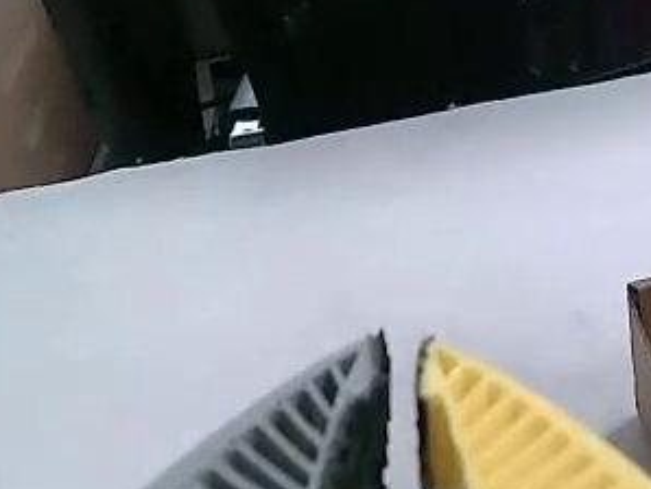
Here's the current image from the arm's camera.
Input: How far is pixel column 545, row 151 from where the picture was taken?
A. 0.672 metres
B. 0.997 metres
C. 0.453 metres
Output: C. 0.453 metres
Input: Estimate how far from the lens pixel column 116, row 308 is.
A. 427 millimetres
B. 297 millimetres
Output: A. 427 millimetres
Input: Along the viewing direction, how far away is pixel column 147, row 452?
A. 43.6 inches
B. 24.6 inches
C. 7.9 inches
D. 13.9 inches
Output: D. 13.9 inches
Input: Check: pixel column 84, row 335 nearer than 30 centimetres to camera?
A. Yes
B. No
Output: B. No
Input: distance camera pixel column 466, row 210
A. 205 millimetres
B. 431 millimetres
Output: B. 431 millimetres
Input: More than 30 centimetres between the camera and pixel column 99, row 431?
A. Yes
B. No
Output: A. Yes
